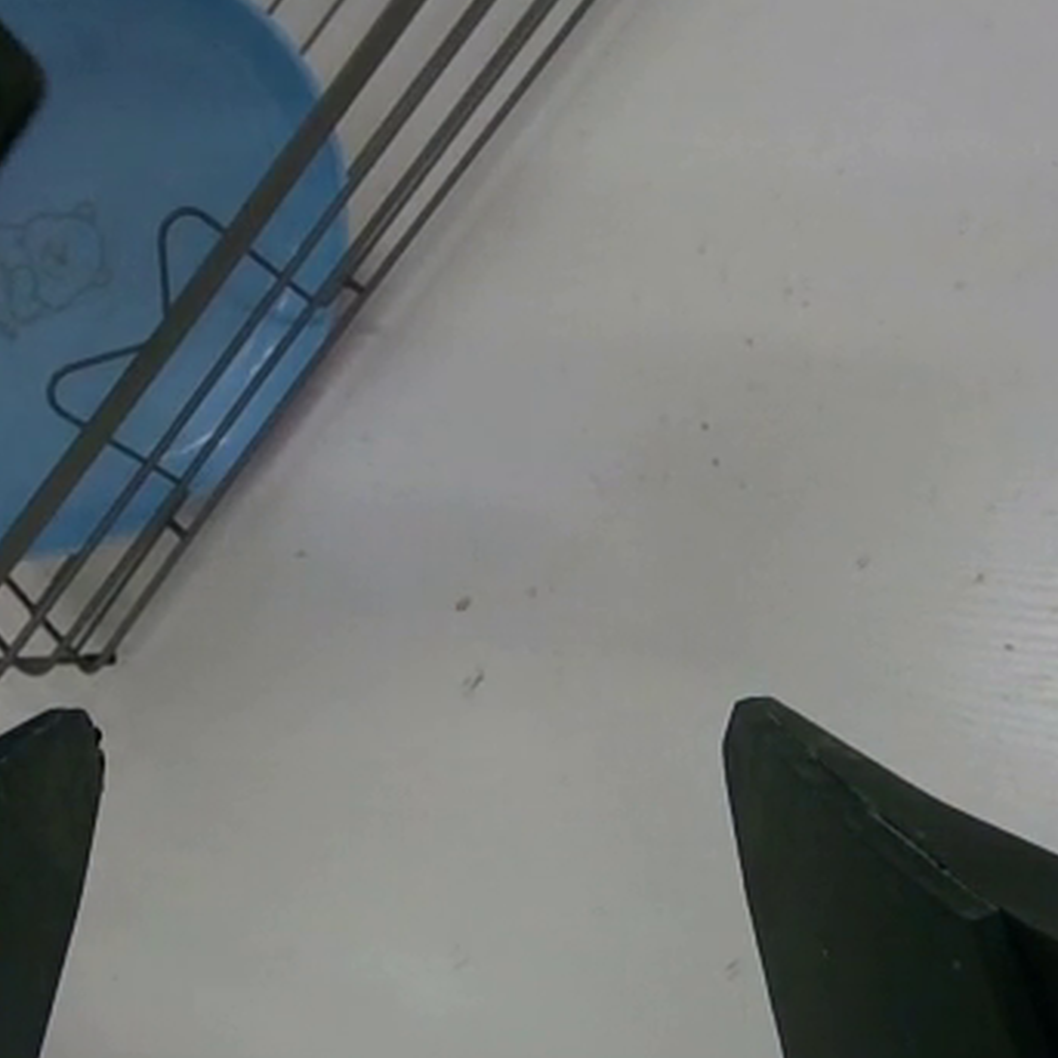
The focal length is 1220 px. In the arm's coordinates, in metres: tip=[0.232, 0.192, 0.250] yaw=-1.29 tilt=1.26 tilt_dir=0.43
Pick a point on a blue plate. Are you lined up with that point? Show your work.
Blue plate: pixel (177, 97)
Where the gripper would land if lowered straight down: (789, 887)
Offset right in the image ≈ -0.134 m
Offset up in the image ≈ 0.230 m
Image right, in the arm's axes = (cos(yaw), sin(yaw)) = (cos(-1.29), sin(-1.29)) = (0.277, -0.961)
Image up, in the arm's axes = (-sin(yaw), cos(yaw)) = (0.961, 0.277)
Move = offset right × image right + offset up × image up = -0.134 × (0.277, -0.961) + 0.230 × (0.961, 0.277) = (0.184, 0.192) m
New position = tip + move = (0.232, 0.192) + (0.184, 0.192) = (0.416, 0.384) m
Distance to move = √(0.184² + 0.192²) = 0.266 m
Lined up (within 0.02 m)? 0.266 ≥ 0.02, so no
